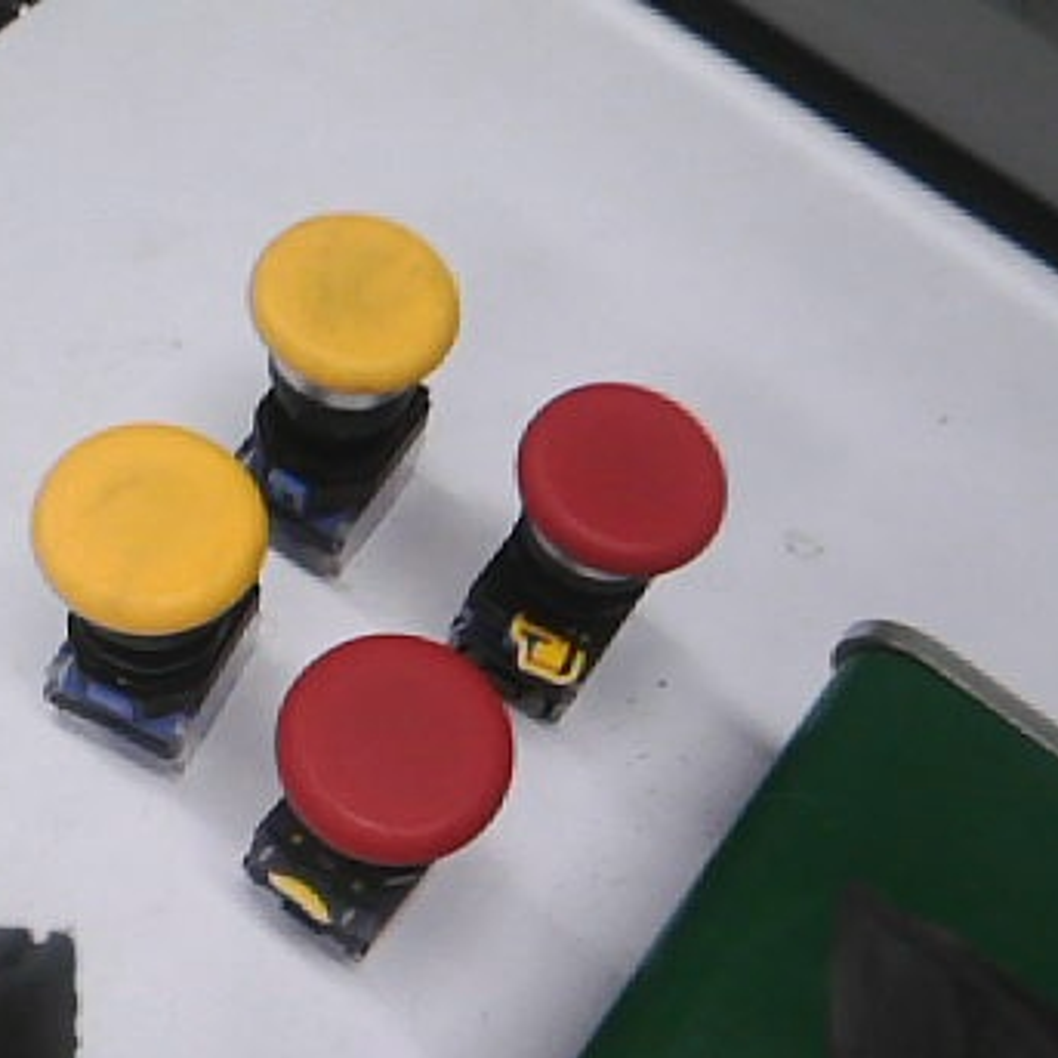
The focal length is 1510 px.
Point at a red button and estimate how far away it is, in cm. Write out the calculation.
Pixel: (396, 741)
Edge pixels: (279, 751), (510, 751)
Size in the image = 510 − 279 = 231 px
Physical size ≈ 3.7 cm
Distance = focal length × physical size / size in the image = 1510 × 3.7 / 231 = 24.2 cm
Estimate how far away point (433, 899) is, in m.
0.305
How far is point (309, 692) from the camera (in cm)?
23.9
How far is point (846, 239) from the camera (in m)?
0.391
